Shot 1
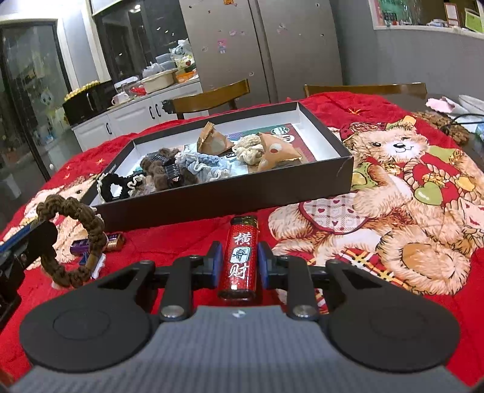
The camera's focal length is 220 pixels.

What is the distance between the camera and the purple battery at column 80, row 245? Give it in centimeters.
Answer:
21.2 cm
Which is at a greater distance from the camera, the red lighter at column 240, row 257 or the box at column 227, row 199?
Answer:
The box
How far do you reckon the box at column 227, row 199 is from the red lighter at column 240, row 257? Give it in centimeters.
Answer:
9.9 cm
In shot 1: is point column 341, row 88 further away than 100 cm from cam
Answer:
No
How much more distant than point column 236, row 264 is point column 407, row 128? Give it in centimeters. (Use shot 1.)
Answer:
16.9 cm
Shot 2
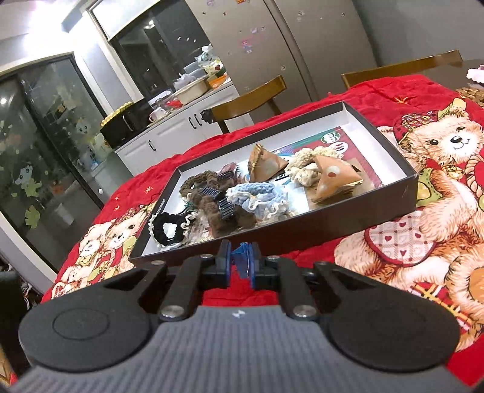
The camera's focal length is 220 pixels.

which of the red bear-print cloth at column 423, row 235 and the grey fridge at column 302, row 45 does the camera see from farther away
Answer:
The grey fridge
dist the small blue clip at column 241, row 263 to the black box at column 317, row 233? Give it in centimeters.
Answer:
9.6 cm
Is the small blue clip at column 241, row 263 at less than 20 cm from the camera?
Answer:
Yes
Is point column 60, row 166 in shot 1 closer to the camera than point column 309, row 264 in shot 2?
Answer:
No
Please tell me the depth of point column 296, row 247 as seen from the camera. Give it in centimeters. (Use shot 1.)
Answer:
17.3 cm
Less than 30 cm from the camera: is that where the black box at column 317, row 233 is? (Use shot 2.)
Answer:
Yes
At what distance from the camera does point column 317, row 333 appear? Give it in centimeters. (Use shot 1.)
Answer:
4.6 cm
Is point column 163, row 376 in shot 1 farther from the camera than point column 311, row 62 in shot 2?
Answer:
No
